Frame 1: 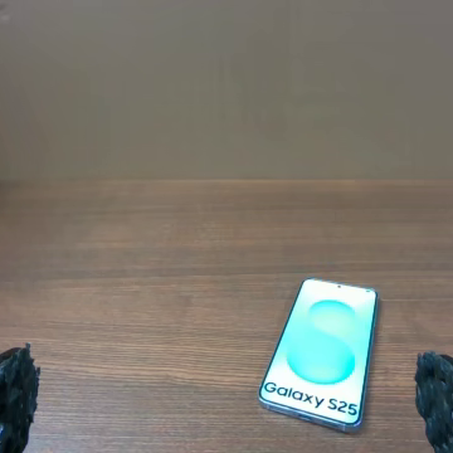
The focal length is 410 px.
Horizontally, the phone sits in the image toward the right.
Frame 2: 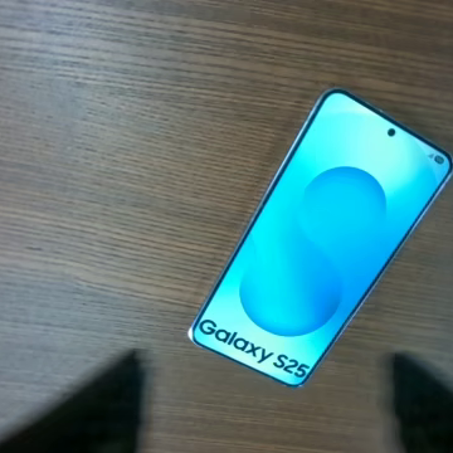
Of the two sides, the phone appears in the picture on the right.
